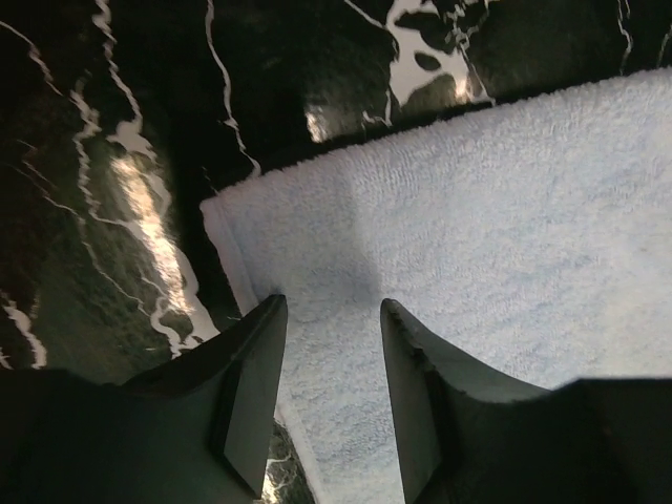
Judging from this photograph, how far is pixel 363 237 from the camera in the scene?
149mm

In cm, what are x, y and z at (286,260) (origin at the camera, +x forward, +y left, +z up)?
(14.6, 1.8, -0.2)

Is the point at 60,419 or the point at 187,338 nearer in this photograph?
the point at 60,419

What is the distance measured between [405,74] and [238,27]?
0.052 m

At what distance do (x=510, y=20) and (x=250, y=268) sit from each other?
0.392ft

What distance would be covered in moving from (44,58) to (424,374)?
0.122m

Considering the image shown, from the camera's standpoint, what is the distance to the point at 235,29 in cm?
11.3

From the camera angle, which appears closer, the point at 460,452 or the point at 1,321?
the point at 460,452

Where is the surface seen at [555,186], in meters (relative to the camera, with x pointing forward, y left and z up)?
(0.160, -0.086, 0.027)

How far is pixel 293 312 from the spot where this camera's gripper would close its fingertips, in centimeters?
1.6

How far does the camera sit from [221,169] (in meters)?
0.128

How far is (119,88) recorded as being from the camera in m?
0.112

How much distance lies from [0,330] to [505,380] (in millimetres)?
152

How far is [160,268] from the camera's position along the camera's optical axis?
137 millimetres

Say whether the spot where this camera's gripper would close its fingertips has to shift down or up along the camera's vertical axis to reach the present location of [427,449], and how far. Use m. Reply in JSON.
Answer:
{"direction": "down", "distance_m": 0.018}

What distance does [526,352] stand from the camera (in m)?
0.192

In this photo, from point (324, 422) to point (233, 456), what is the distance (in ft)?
0.344

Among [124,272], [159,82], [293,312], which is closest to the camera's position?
[159,82]

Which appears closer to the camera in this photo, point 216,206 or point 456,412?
point 456,412

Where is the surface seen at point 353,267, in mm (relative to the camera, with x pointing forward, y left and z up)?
(153, -6, -4)

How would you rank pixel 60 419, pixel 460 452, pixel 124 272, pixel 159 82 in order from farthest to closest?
pixel 124 272 → pixel 159 82 → pixel 460 452 → pixel 60 419

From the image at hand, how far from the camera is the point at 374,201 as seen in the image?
0.474 feet

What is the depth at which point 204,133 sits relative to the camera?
12.3 cm

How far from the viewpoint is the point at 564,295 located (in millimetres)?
184

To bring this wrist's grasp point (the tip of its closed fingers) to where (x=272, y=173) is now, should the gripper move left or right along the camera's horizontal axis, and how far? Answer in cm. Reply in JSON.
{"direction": "left", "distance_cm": 1.9}

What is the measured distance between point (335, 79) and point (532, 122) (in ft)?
0.245

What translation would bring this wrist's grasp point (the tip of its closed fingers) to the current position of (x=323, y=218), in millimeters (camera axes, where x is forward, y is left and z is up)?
(-6, 3, 32)
